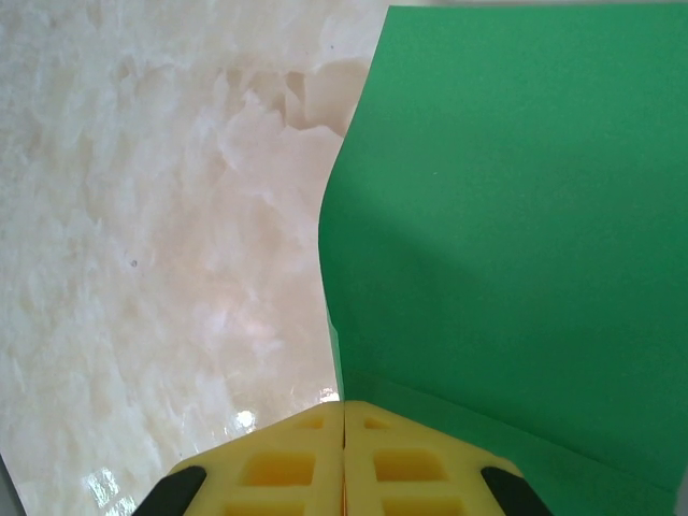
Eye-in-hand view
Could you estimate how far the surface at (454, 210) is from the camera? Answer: Depth: 0.113 meters.
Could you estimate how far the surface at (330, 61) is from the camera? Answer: Depth: 0.150 meters.
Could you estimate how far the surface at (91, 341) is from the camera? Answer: Depth: 0.224 meters.
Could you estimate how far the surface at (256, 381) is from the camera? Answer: Depth: 0.156 meters.
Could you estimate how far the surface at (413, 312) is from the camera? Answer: Depth: 0.118 meters.
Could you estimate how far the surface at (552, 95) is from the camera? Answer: Depth: 0.102 meters.
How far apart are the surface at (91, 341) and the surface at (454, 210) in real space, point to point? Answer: Close to 0.206 meters.
